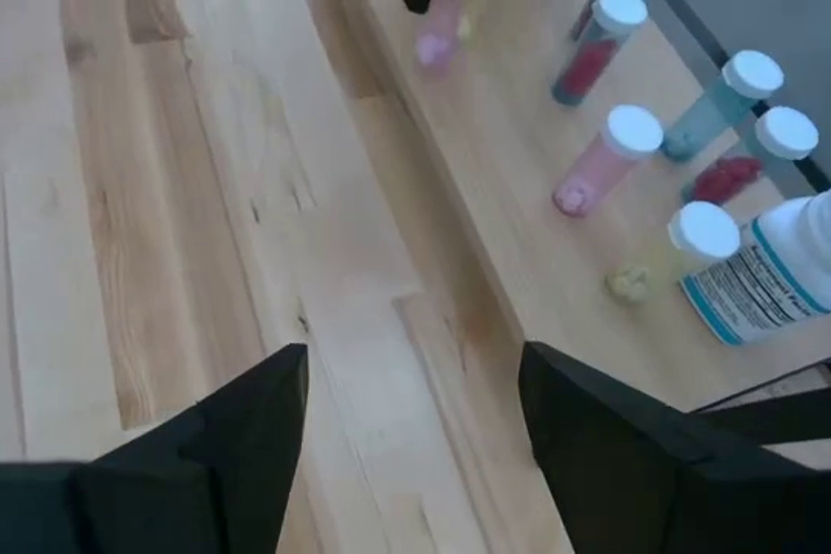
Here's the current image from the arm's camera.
Which way — left or right — should the gripper slide to line up with the white cap seen at column 751, row 71?
[a] left [b] right
Answer: b
If the pink medicine bottle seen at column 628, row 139 stays put, does the gripper need to shift left to align with it?
[a] Yes [b] No
Answer: b
